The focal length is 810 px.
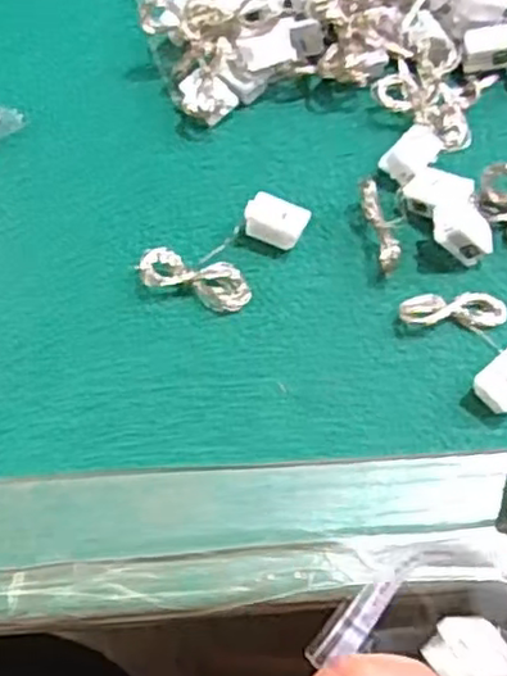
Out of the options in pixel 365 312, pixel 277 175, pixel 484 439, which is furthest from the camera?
pixel 277 175

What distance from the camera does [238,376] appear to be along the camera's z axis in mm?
360

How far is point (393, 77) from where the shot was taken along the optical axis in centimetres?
42.7

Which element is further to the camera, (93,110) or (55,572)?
(93,110)

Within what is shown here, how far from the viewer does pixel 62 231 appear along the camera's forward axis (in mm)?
405

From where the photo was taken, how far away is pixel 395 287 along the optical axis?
0.381 meters

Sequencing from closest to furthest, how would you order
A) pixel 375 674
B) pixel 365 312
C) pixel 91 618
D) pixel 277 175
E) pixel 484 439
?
pixel 375 674 < pixel 91 618 < pixel 484 439 < pixel 365 312 < pixel 277 175

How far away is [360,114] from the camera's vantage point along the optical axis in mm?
437

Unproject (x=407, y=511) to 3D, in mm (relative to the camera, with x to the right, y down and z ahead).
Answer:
(62, 70, 327)

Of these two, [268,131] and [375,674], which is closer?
[375,674]

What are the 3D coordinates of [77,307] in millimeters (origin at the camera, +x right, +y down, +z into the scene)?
(-83, -14, 381)

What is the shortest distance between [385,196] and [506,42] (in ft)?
0.370

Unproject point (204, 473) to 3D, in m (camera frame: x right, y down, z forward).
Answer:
(-0.021, 0.057, 0.339)

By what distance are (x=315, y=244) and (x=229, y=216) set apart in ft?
0.149

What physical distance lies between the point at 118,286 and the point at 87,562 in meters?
0.132

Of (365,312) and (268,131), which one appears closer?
(365,312)

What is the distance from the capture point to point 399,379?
1.179 feet

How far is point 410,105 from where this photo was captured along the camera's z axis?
1.404ft

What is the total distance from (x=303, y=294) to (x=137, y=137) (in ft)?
0.430

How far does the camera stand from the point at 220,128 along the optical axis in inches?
17.04

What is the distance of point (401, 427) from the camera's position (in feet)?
1.140

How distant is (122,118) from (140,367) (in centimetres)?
15.4

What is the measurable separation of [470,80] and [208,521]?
0.271 m
